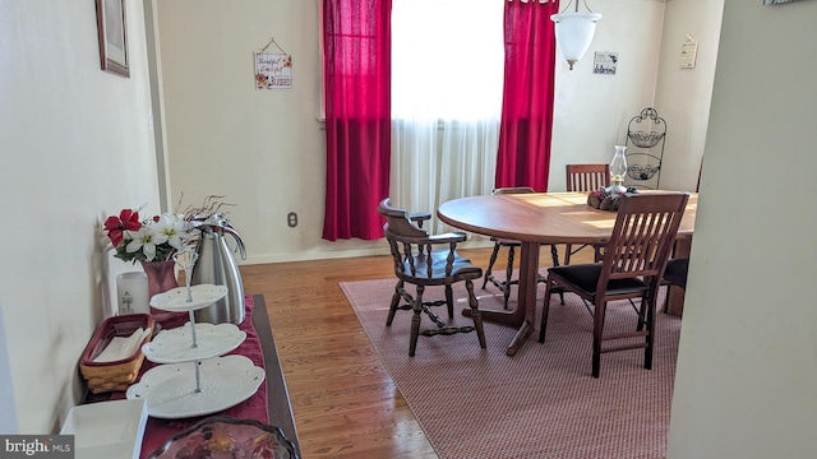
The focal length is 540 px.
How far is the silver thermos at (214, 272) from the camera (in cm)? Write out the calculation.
Edge pixels: (218, 212), (218, 324)
Real size across the view ≈ 30.9 cm
Size in the image = 324 - 212 = 112 px
Depth = focal length × real size / size in the image = 540 × 30.9 / 112 = 149.0 cm
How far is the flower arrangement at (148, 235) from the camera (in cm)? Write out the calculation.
Edge pixels: (103, 228), (188, 238)
Real size across the view ≈ 22.7 cm
Size in the image = √((188 - 103)² + (238 - 228)²) = 86 px
Depth = focal length × real size / size in the image = 540 × 22.7 / 86 = 142.5 cm
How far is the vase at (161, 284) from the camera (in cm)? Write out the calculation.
Edge pixels: (157, 261), (172, 327)
Real size across the view ≈ 19.0 cm
Size in the image = √((172 - 157)² + (327 - 261)²) = 68 px
Depth = focal length × real size / size in the image = 540 × 19.0 / 68 = 150.9 cm
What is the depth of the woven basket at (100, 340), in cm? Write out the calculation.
Edge pixels: (128, 314), (99, 393)
Real size across the view ≈ 17.9 cm
Size in the image = √((128 - 99)² + (393 - 314)²) = 84 px
Depth = focal length × real size / size in the image = 540 × 17.9 / 84 = 115.1 cm
